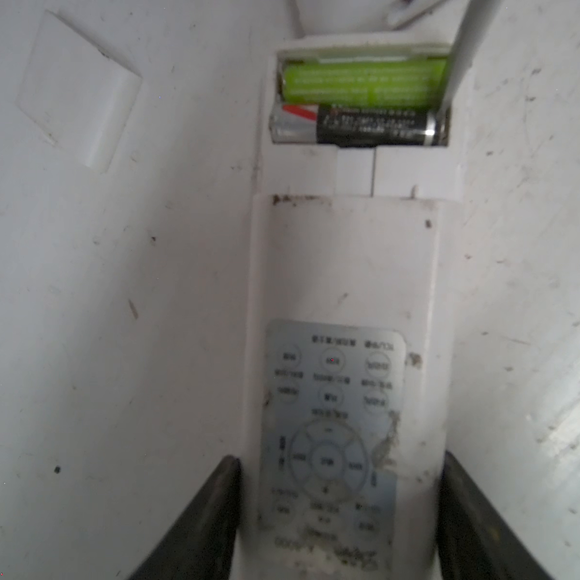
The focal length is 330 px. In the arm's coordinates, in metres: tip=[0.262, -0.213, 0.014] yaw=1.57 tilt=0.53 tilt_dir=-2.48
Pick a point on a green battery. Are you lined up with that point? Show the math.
Green battery: pixel (397, 83)
Spot straight below the gripper: (332, 471)
Error right in the picture: about 0.018 m
Error up in the picture: about 0.096 m
Picture right, in the arm's axes = (cos(yaw), sin(yaw)) = (cos(1.57), sin(1.57)) = (0.001, 1.000)
Picture up, in the arm's axes = (-sin(yaw), cos(yaw)) = (-1.000, 0.001)
Move = error right * picture right + error up * picture up = 0.018 * (0.001, 1.000) + 0.096 * (-1.000, 0.001) = (-0.096, 0.018) m
New position = tip + move = (0.262, -0.213) + (-0.096, 0.018) = (0.166, -0.195) m
Distance to move = sqrt((-0.096)^2 + 0.018^2) = 0.098 m
Lined up (within 0.02 m)? 0.098 >= 0.02, so no
